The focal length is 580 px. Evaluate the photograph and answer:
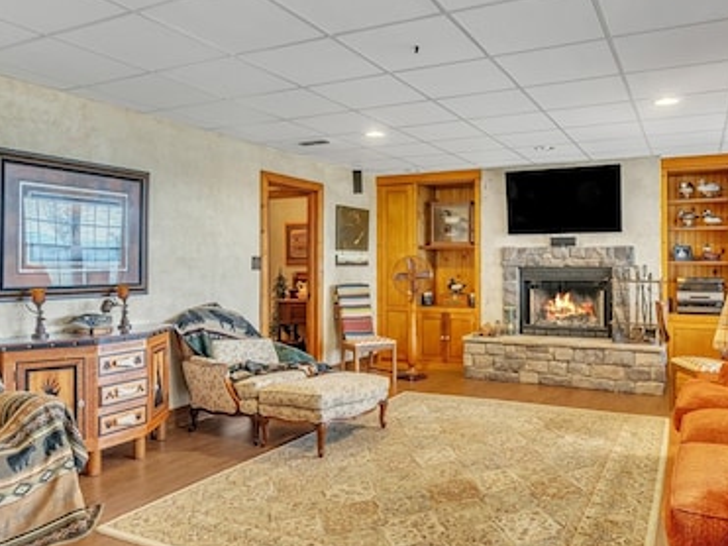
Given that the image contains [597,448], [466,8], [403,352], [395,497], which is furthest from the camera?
[403,352]

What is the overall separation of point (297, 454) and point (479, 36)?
2.78 m

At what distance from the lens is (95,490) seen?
346 cm

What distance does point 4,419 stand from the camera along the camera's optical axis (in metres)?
2.99

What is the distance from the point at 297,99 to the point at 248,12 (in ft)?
4.38

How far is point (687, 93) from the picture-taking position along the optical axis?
363 centimetres

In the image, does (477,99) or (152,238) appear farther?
(152,238)

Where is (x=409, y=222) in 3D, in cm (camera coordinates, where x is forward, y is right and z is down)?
(725, 59, -63)

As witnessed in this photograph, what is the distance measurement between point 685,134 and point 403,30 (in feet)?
10.8

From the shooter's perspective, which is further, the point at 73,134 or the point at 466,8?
the point at 73,134

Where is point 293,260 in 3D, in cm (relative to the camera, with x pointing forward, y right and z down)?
(835, -97, -18)

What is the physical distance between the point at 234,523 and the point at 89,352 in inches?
58.2

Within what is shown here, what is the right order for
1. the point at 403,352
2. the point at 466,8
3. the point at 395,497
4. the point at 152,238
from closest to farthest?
1. the point at 466,8
2. the point at 395,497
3. the point at 152,238
4. the point at 403,352

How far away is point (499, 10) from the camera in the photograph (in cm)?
254

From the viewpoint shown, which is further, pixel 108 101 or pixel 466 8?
pixel 108 101

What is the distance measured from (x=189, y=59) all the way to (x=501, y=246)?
4.44 meters

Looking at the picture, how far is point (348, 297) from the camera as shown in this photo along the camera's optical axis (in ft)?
21.5

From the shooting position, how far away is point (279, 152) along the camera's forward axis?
5860 mm

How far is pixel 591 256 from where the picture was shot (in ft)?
20.5

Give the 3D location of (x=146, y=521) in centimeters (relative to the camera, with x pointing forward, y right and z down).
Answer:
(298, -106, 122)

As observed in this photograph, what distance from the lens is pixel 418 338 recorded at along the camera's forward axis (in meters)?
7.29

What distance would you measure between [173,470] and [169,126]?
2638mm

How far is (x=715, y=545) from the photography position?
1.68 meters
